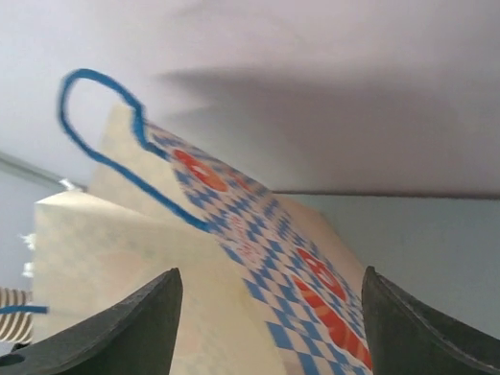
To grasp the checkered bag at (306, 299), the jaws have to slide right.
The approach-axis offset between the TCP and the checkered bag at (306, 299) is 0.036 m.
